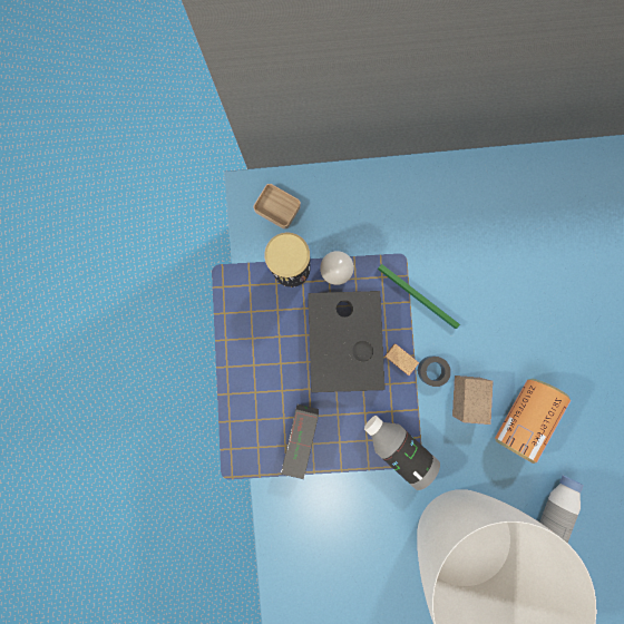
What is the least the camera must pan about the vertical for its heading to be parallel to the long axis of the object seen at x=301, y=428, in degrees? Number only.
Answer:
13
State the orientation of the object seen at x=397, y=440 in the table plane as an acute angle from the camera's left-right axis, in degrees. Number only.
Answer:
42
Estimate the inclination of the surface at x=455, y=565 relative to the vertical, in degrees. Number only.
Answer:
90
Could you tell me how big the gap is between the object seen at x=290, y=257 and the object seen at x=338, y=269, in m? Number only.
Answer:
0.017
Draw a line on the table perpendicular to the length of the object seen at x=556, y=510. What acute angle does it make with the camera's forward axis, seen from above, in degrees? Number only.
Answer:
67
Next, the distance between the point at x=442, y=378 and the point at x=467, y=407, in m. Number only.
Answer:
0.059
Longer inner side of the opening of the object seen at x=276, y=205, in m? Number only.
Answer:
0.066
